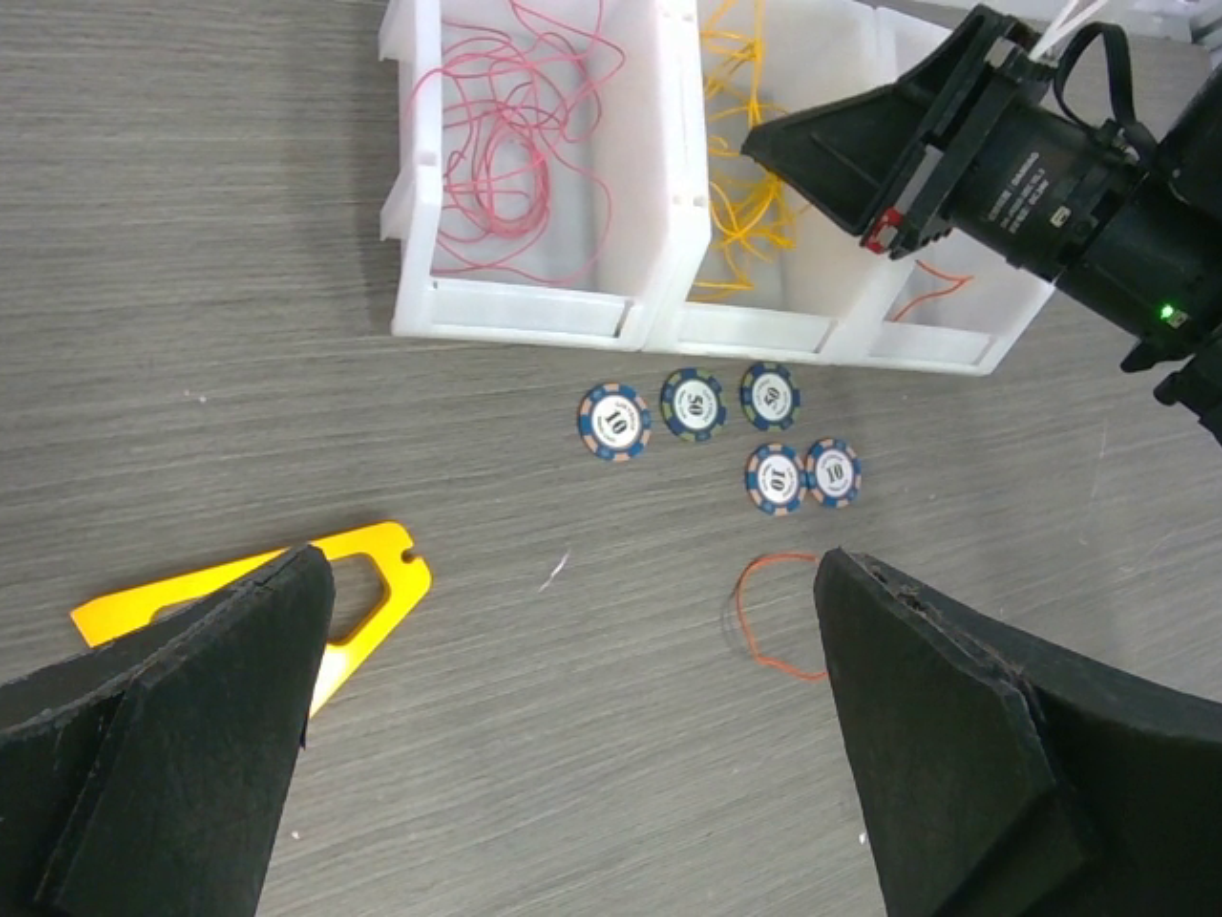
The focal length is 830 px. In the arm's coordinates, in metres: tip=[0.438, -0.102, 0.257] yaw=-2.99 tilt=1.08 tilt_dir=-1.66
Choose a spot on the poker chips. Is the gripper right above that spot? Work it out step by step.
Poker chips: at (711, 430)
Spot straight below the gripper: (366, 580)
Error right in the image ≈ 0.179 m
Error up in the image ≈ 0.081 m
Image right, in the arm's axes = (cos(yaw), sin(yaw)) = (cos(-2.99), sin(-2.99)) = (-0.989, -0.151)
Image up, in the arm's axes = (-sin(yaw), cos(yaw)) = (0.151, -0.989)
Move = error right * image right + error up * image up = 0.179 * (-0.989, -0.151) + 0.081 * (0.151, -0.989) = (-0.165, -0.107) m
Target = tip + move = (0.438, -0.102) + (-0.165, -0.107) = (0.273, -0.209) m
Distance to move = sqrt((-0.165)^2 + (-0.107)^2) = 0.197 m
Lined up (within 0.02 m)? 0.197 >= 0.02, so no
